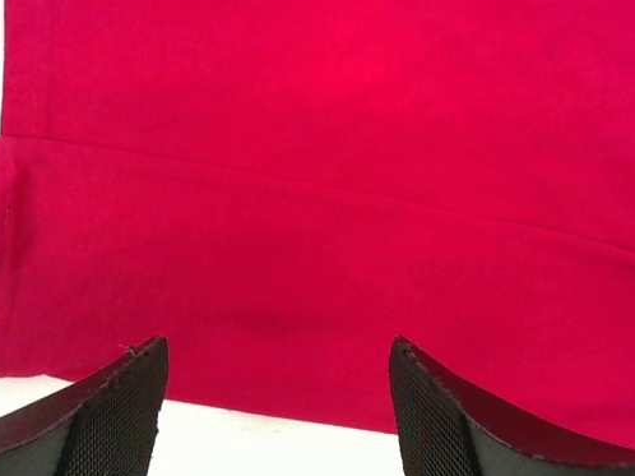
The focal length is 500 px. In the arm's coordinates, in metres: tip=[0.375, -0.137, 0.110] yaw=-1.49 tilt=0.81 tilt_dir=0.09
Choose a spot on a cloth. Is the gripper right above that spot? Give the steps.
Cloth: pixel (307, 171)
Going straight down, the gripper lands at: (282, 333)
Error right in the image ≈ 0.012 m
Error up in the image ≈ 0.078 m
Image right, in the arm's axes = (cos(yaw), sin(yaw)) = (cos(-1.49), sin(-1.49)) = (0.081, -0.997)
Image up, in the arm's axes = (-sin(yaw), cos(yaw)) = (0.997, 0.081)
Move = error right · image right + error up · image up = 0.012 · (0.081, -0.997) + 0.078 · (0.997, 0.081) = (0.079, -0.006) m
New position = tip + move = (0.375, -0.137) + (0.079, -0.006) = (0.454, -0.143) m
Distance to move = √(0.079² + (-0.006)²) = 0.079 m
Lined up (within 0.02 m)? 0.079 ≥ 0.02, so no
